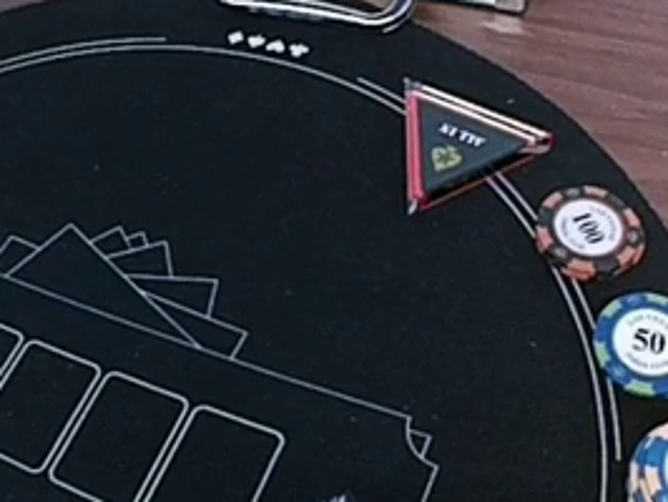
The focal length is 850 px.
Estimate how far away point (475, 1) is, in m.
0.407
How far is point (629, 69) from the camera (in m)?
0.370
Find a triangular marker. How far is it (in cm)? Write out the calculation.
Pixel: (460, 141)
Edges: (408, 146), (551, 142)
Apparent span = √((551 - 408)² + (146 - 142)²) = 143 px
True span ≈ 5.9 cm
Depth = focal length × true span / apparent span = 850 × 5.9 / 143 = 35.1 cm
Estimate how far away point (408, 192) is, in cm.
33.3
